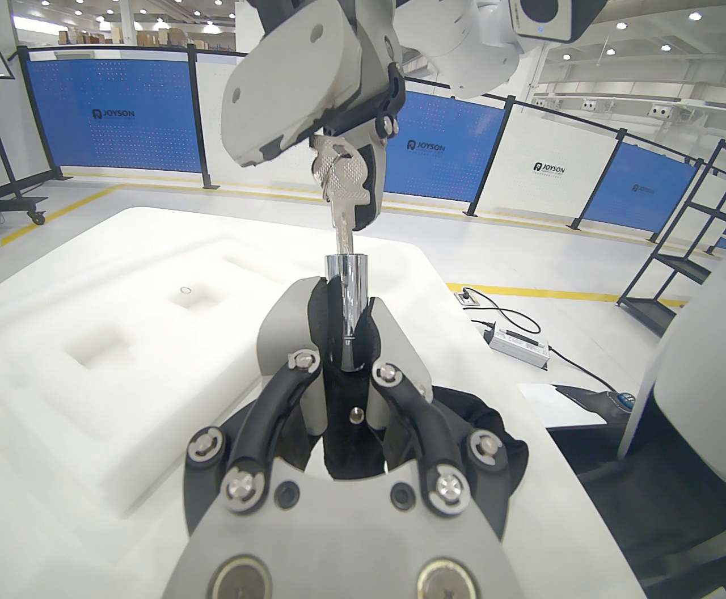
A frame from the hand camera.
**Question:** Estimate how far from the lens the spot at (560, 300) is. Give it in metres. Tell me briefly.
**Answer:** Roughly 1.759 meters.

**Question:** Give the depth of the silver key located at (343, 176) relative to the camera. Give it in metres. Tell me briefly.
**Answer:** About 0.108 meters from the camera.

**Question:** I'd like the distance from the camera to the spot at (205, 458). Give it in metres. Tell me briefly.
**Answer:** Roughly 0.069 meters.

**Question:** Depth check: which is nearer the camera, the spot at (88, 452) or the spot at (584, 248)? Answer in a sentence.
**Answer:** The spot at (88, 452) is in front.

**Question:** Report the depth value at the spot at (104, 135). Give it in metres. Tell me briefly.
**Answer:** Around 2.360 meters.

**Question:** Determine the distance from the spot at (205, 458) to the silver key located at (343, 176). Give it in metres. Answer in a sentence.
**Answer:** It's about 0.106 meters.

